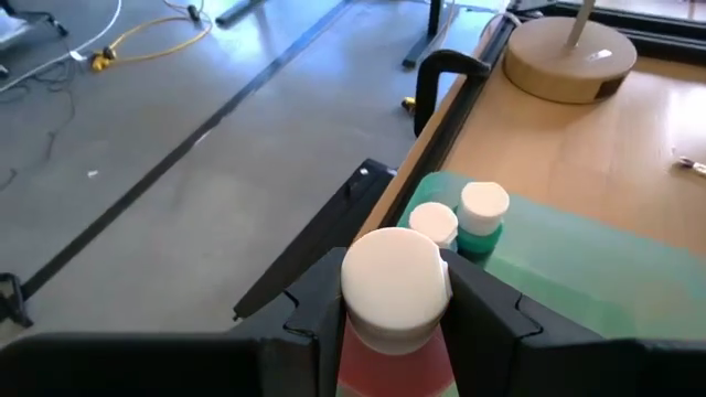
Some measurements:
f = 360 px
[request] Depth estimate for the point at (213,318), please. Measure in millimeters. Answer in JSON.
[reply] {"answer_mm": 1139}
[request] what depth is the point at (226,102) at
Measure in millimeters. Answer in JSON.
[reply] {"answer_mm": 1846}
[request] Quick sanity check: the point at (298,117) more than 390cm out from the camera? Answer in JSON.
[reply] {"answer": false}
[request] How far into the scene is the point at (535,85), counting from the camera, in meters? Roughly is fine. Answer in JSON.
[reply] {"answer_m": 0.41}
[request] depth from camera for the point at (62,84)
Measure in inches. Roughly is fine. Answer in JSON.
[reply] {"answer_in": 80}
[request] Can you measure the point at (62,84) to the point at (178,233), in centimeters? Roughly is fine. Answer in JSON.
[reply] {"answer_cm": 145}
